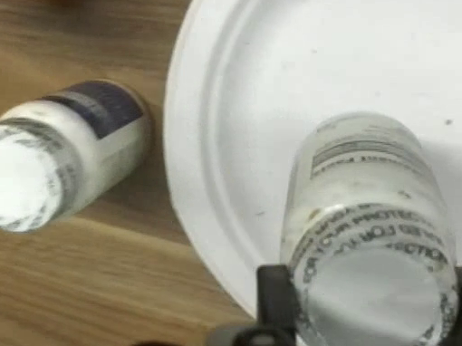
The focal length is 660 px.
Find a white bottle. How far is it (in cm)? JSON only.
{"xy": [367, 237], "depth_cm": 15.3}
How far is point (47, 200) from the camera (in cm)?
23.4
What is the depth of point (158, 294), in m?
0.34
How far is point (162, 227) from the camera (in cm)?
32.4
